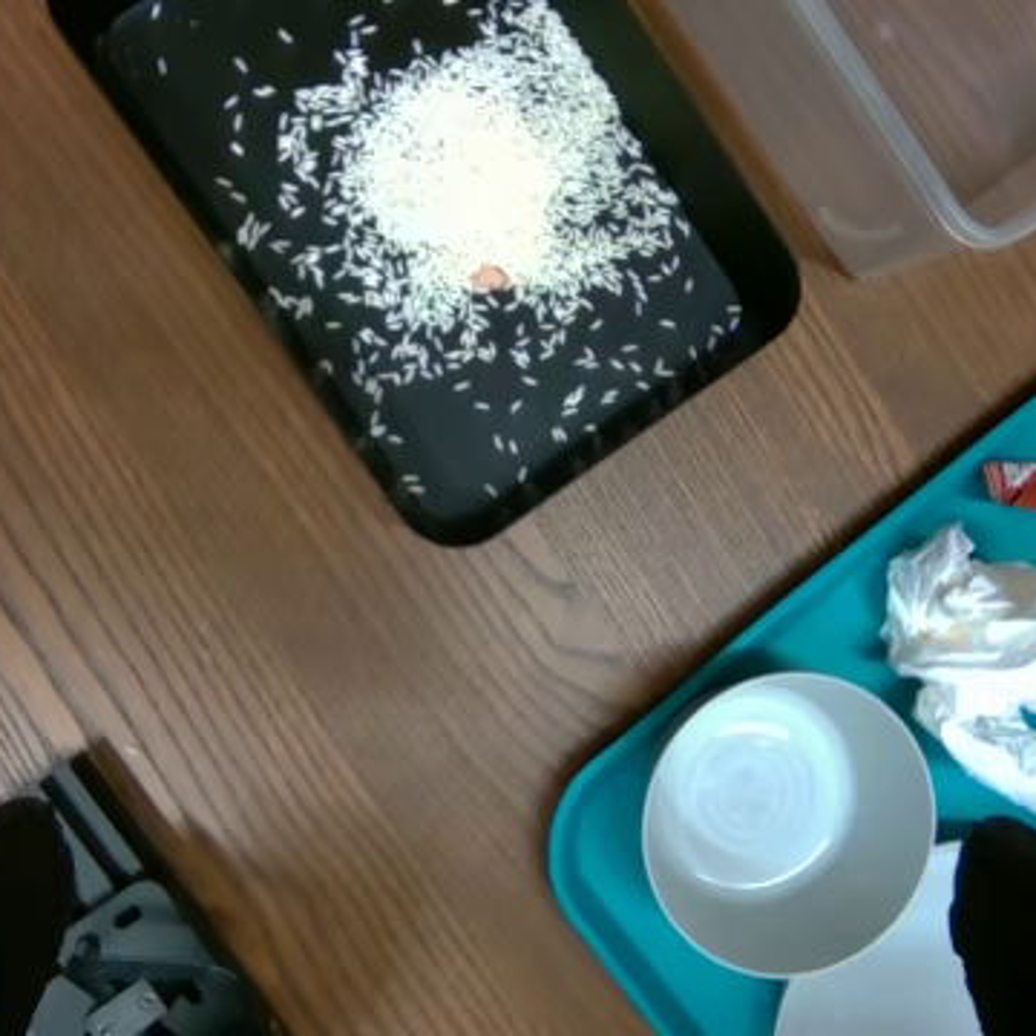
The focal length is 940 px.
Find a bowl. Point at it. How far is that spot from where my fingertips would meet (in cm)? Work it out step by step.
Where the fingertips would meet: at (505, 851), depth ~ 9.5 cm
Bowl: at (789, 792), depth ~ 40.5 cm
Ahead = object depth - fingertip depth = 40.5 - 9.5 = 31.0 cm
Right of the fingertips ~ 12.0 cm
Down from the fingertips ~ 8.4 cm
Straight-line distance = sqrt(ahead**2 + right**2 + down**2) = sqrt(31.0**2 + 12.0**2 + 8.4**2) = 34.3 cm
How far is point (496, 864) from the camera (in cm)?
39.8
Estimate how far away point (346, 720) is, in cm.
39.0
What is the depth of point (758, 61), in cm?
36.5
